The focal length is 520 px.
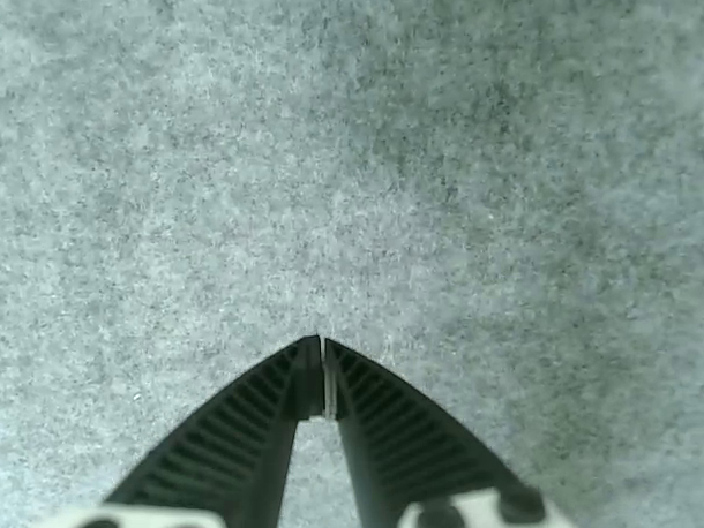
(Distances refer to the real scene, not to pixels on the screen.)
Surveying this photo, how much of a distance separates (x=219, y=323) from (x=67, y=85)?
3.59 inches

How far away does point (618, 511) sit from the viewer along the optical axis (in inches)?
9.06

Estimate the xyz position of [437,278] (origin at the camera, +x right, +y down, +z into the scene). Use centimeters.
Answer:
(3.1, 0.5, 18.7)

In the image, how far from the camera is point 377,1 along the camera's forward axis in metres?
0.15

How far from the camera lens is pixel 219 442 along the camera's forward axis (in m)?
0.09

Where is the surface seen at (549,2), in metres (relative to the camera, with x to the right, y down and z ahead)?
(0.059, -0.078, 0.155)

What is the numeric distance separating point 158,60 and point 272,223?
60 mm

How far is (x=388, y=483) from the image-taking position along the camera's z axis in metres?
0.09

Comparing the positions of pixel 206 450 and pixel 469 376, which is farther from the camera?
pixel 469 376

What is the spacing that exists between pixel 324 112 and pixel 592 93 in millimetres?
85

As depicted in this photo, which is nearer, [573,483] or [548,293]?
[548,293]

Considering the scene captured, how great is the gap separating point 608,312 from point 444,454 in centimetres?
13.1

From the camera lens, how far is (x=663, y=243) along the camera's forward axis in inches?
7.22

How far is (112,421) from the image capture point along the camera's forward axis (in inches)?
8.14

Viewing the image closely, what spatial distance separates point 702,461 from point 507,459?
3.31 inches

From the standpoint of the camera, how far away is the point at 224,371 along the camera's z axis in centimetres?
19.9

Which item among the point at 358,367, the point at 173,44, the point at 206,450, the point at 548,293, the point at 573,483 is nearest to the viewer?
the point at 206,450

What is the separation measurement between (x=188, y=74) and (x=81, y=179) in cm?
4.9

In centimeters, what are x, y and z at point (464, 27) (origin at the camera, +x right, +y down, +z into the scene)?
(3.4, -7.1, 15.7)

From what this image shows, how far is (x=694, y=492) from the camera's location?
0.23 m

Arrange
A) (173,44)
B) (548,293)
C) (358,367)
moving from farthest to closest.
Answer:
(548,293) → (173,44) → (358,367)

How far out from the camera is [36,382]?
0.20 m

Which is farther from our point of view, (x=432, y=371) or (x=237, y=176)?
(x=432, y=371)
